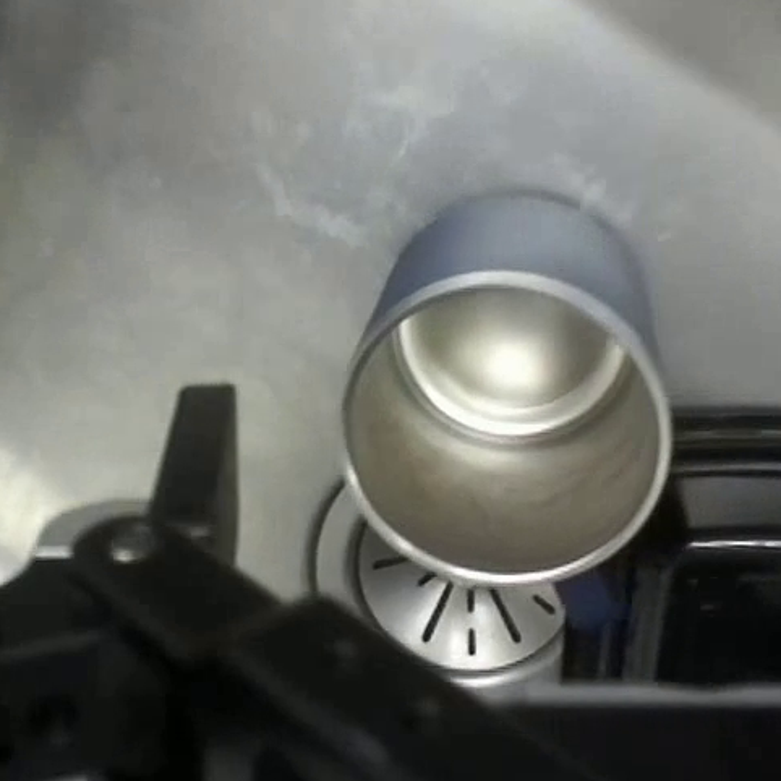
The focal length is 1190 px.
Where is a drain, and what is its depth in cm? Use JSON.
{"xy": [480, 631], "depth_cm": 40.7}
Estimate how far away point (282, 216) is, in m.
0.391
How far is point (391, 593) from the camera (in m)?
0.408
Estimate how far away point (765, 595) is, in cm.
36.3
